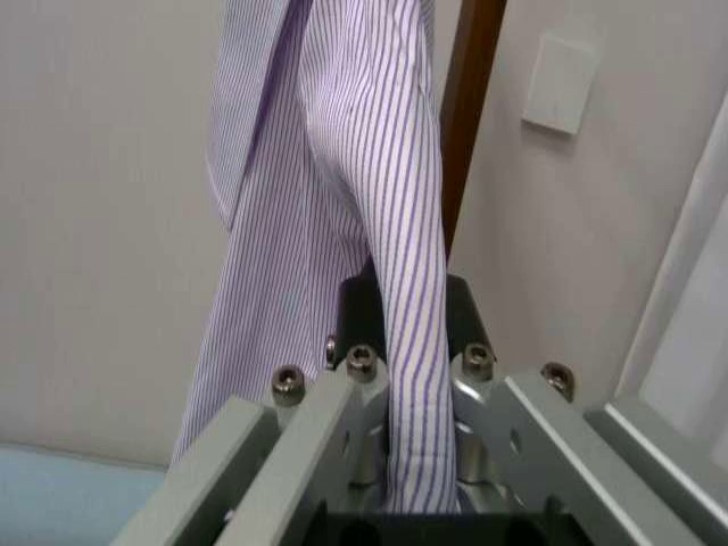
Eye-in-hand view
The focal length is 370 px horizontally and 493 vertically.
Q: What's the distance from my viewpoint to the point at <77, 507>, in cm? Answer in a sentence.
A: Measured from the camera, the point at <77, 507> is 59.0 cm away.
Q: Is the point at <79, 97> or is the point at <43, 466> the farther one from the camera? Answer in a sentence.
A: From the camera's viewpoint, the farther of the point at <79, 97> and the point at <43, 466> is the point at <43, 466>.
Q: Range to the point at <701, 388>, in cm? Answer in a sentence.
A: In camera coordinates, the point at <701, 388> has a depth of 49.1 cm.
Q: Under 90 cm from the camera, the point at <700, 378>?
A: Yes
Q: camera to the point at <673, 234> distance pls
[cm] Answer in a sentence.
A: Looking through the camera, the point at <673, 234> is about 55.6 cm away.
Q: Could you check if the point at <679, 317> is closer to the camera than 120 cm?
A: Yes
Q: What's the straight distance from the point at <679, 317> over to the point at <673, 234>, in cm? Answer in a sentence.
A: A straight line from the point at <679, 317> to the point at <673, 234> would be 9.9 cm long.
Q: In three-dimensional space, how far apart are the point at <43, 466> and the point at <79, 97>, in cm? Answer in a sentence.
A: From the point at <43, 466> to the point at <79, 97> it is 45.8 cm.
